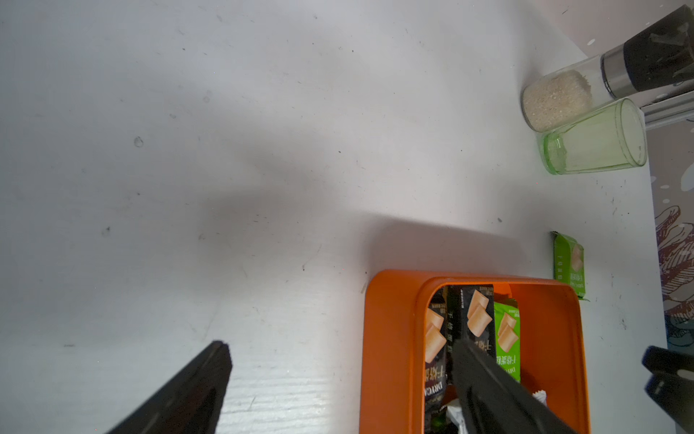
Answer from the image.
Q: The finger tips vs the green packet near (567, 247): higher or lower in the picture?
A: lower
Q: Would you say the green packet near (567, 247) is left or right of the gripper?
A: right
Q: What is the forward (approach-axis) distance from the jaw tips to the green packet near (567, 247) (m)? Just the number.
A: 0.191
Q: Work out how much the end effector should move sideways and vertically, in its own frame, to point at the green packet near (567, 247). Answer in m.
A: right 0.282; down 0.087
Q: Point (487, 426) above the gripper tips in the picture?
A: no
